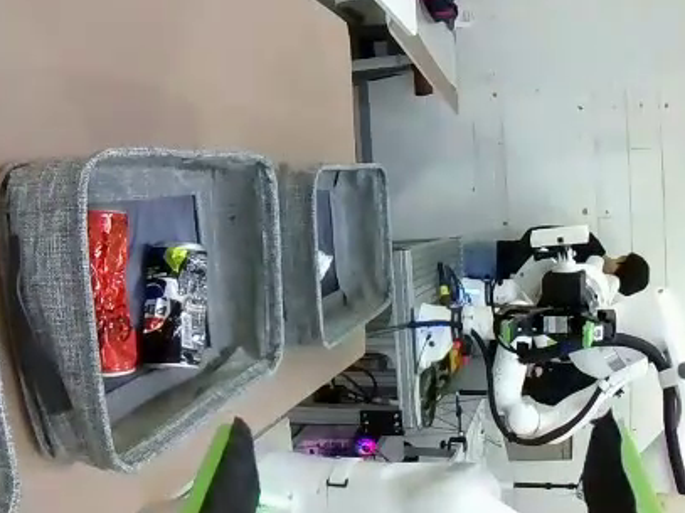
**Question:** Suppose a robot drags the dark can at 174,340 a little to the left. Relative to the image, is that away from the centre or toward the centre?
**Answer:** away from the centre

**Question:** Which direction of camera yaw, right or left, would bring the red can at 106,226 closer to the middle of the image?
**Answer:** left

